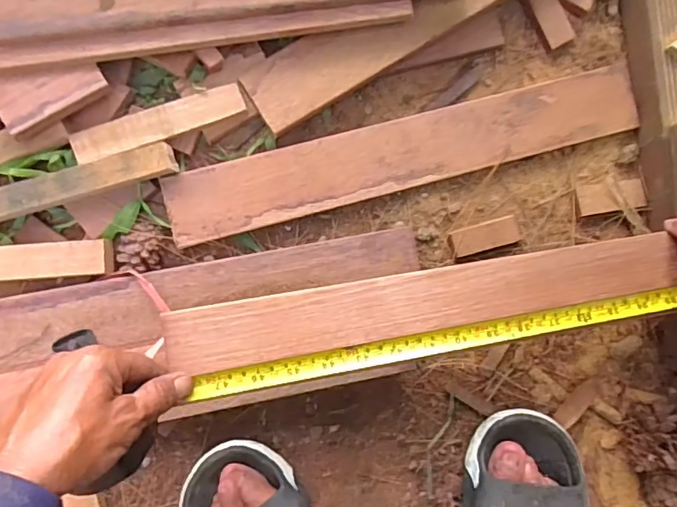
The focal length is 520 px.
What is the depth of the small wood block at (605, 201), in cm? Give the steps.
Edge pixels: (577, 202), (644, 192)
Actual size ≈ 6.6 cm
Size in the image = √((644 - 577)² + (202 - 192)²) = 68 px
Distance = focal length × actual size / size in the image = 520 × 6.6 / 68 = 50.5 cm
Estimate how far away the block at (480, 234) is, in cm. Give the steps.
Edge pixels: (449, 246), (518, 227)
Actual size ≈ 6.7 cm
Size in the image = √((518 - 449)² + (246 - 227)²) = 72 px
Distance = focal length × actual size / size in the image = 520 × 6.7 / 72 = 48.4 cm
